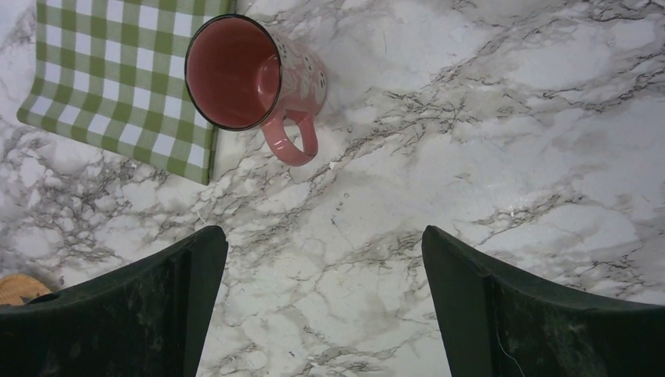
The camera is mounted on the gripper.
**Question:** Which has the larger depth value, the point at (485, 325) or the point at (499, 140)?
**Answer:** point at (499, 140)

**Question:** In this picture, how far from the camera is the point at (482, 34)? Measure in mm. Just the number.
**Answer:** 312

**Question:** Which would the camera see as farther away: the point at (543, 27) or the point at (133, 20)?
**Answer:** point at (133, 20)

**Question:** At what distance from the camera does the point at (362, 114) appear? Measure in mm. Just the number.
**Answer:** 358

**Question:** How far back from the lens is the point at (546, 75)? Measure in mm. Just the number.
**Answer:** 305

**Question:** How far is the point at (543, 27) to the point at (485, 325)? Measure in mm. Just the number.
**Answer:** 313

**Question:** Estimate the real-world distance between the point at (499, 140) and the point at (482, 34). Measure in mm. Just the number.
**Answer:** 100

